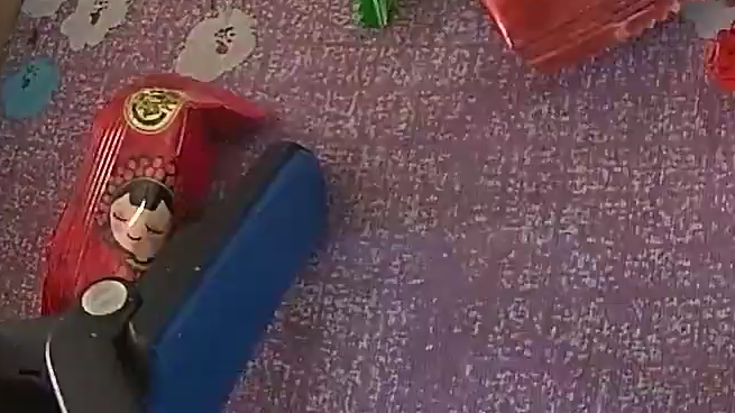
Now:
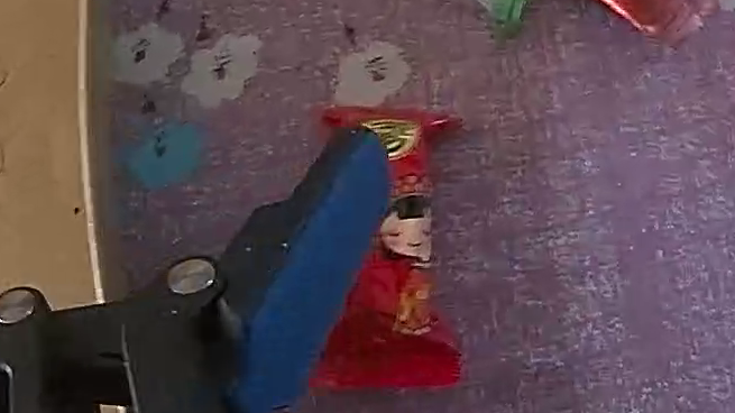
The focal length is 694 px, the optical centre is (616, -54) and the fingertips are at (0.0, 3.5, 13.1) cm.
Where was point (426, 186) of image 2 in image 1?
[172, 177]
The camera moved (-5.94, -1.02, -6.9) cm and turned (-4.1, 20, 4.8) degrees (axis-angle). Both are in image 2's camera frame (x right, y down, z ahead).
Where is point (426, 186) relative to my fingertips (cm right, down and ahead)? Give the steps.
In image 1: (172, 177)
Lens distortion: too large to triangulate
Estimated depth ≈ 13.5 cm
Right of the camera ≈ -4.0 cm
Down from the camera ≈ 5.0 cm
From the fingertips = (right, down, depth) - fingertips = (-4.0, 5.0, 13.5) - (0.0, 3.5, 13.1) = (-4.0, 1.5, 0.4) cm
If I closed now, would that point be between the fingertips? maybe
